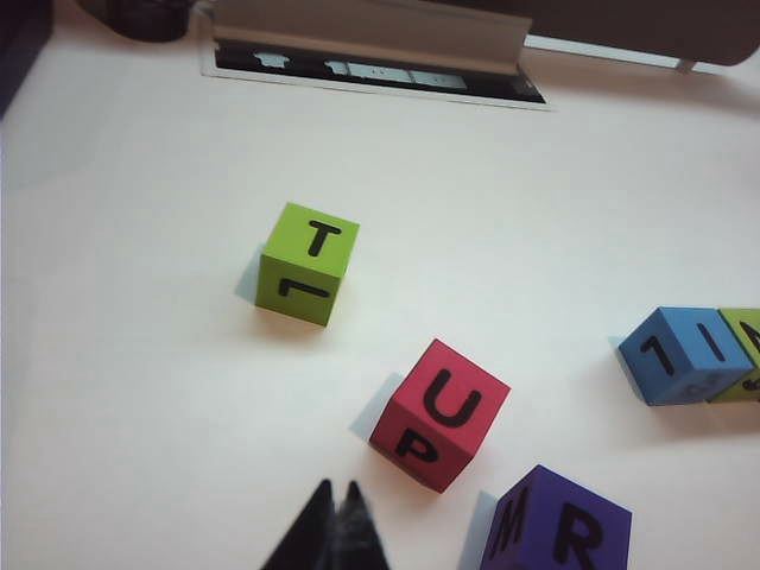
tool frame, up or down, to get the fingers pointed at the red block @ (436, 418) In the tool frame, pointing straight at the red block @ (436, 418) requires the gripper to move down.
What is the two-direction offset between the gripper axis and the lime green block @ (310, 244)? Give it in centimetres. The sideways and vertical offset from the gripper's axis to the lime green block @ (310, 244) is 4.2 centimetres to the left and 5.8 centimetres down.
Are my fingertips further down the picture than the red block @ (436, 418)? Yes.
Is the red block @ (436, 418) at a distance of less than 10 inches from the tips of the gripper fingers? Yes.
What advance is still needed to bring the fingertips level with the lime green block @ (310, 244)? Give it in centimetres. Ignoring sideways offset, the lime green block @ (310, 244) is ahead of the fingertips along the gripper's pointing direction by 23.6 centimetres.
